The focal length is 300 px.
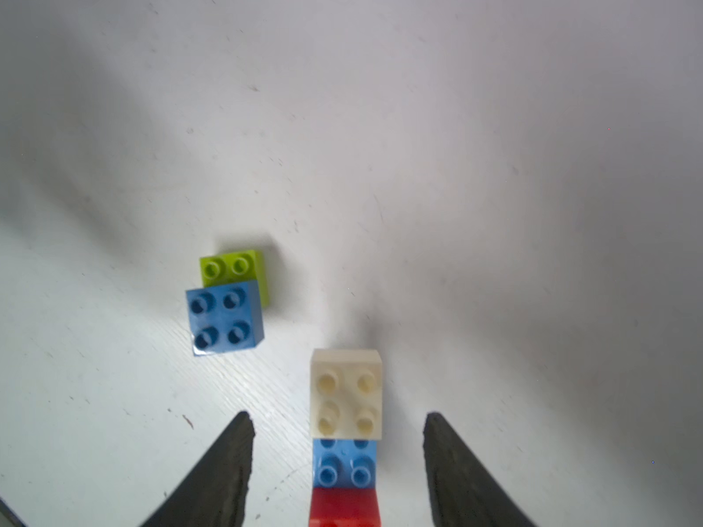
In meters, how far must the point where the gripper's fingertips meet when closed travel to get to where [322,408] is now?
0.034

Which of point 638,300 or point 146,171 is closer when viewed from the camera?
point 146,171

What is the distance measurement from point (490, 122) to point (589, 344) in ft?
0.477

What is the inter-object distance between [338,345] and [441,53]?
0.184m

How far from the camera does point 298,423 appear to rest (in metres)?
0.184

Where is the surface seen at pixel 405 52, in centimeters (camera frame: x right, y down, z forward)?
(3.3, -12.4, 18.9)

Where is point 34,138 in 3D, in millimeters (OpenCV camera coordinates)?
(-201, -74, 172)

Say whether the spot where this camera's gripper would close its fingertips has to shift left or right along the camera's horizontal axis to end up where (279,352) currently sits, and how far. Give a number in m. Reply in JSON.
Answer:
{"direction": "left", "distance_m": 0.040}

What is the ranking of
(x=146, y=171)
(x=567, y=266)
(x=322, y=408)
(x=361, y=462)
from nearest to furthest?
(x=322, y=408) < (x=361, y=462) < (x=146, y=171) < (x=567, y=266)

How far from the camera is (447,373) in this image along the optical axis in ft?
0.626

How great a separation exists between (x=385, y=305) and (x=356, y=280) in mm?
23

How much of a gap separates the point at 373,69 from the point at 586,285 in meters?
0.185

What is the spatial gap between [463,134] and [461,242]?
6.4 centimetres

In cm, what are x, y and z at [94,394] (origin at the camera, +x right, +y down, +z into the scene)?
(-16.2, 7.7, 17.5)

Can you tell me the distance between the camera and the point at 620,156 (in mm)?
200

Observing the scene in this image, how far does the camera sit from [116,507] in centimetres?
17.6

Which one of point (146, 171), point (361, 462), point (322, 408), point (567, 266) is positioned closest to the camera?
point (322, 408)

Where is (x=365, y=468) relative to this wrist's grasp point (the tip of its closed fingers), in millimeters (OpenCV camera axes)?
(13, 45, 52)

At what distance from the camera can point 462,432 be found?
0.629ft

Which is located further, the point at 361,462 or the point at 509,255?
the point at 509,255

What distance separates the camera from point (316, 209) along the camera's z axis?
0.602ft

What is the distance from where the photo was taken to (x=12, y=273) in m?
0.171

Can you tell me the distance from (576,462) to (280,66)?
0.298 meters

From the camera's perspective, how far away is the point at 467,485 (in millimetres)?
68

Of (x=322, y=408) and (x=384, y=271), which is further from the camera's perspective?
(x=384, y=271)

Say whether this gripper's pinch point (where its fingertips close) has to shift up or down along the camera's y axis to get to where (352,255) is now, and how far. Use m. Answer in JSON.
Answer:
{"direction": "up", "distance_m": 0.055}

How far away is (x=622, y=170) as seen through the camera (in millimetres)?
200
